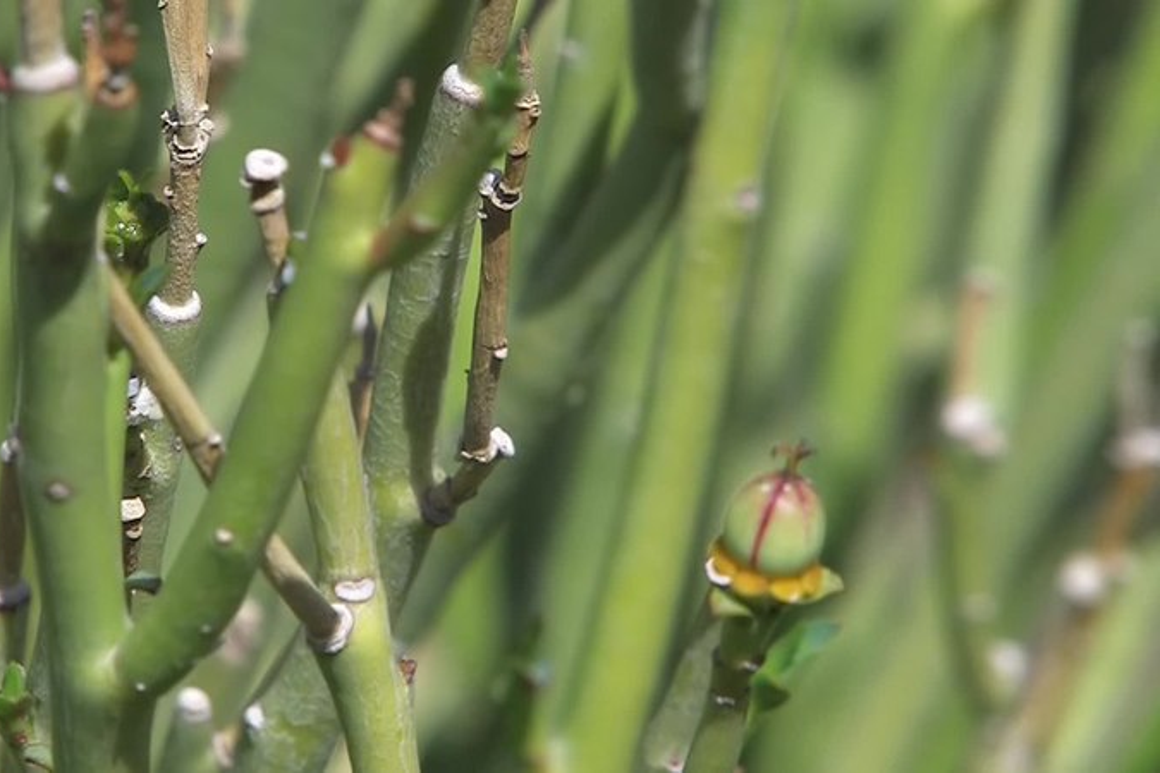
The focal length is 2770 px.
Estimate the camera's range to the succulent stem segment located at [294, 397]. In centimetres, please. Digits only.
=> 13.9
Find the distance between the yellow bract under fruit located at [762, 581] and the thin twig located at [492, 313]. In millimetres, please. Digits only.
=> 24
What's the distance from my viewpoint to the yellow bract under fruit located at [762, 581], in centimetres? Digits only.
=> 16.3
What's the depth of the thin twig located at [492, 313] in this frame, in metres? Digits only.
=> 0.170
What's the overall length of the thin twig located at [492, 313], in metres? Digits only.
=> 0.030
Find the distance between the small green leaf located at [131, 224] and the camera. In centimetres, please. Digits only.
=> 15.8
